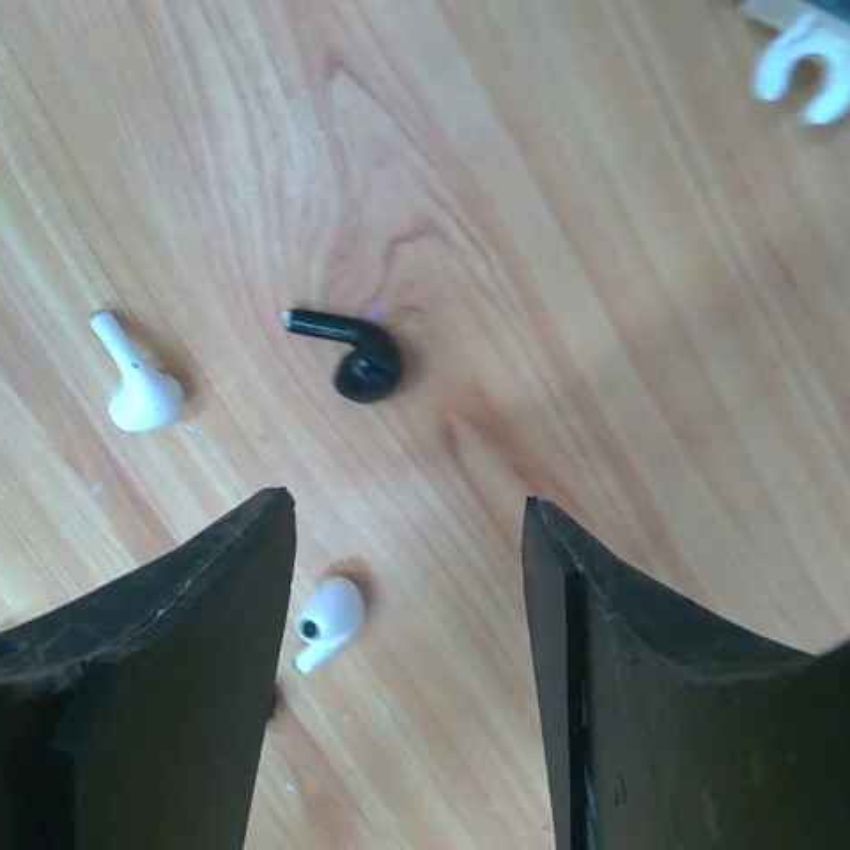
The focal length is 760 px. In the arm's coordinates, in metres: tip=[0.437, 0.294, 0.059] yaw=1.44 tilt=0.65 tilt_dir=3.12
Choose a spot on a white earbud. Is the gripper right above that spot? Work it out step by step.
White earbud: pixel (330, 618)
Spot straight below the gripper: (428, 453)
Gap right in the image ≈ -0.023 m
Gap up in the image ≈ -0.039 m
Image right, in the arm's axes = (cos(yaw), sin(yaw)) = (cos(1.44), sin(1.44)) = (0.130, 0.991)
Image up, in the arm's axes = (-sin(yaw), cos(yaw)) = (-0.991, 0.130)
Move = gap right · image right + gap up · image up = -0.023 · (0.130, 0.991) + (-0.039) · (-0.991, 0.130) = (0.036, -0.028) m
New position = tip + move = (0.437, 0.294) + (0.036, -0.028) = (0.473, 0.266) m
Distance to move = √(0.036² + (-0.028)²) = 0.046 m
Lined up (within 0.02 m)? 0.046 ≥ 0.02, so no
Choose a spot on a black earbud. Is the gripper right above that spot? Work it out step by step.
Black earbud: pixel (367, 379)
Spot straight below the gripper: (428, 453)
Gap right in the image ≈ -0.013 m
Gap up in the image ≈ 0.021 m
Image right, in the arm's axes = (cos(yaw), sin(yaw)) = (cos(1.44), sin(1.44)) = (0.130, 0.991)
Image up, in the arm's axes = (-sin(yaw), cos(yaw)) = (-0.991, 0.130)
Move = gap right · image right + gap up · image up = -0.013 · (0.130, 0.991) + 0.021 · (-0.991, 0.130) = (-0.023, -0.010) m
New position = tip + move = (0.437, 0.294) + (-0.023, -0.010) = (0.414, 0.284) m
Distance to move = √((-0.023)² + (-0.010)²) = 0.025 m
Lined up (within 0.02 m)? 0.025 ≥ 0.02, so no
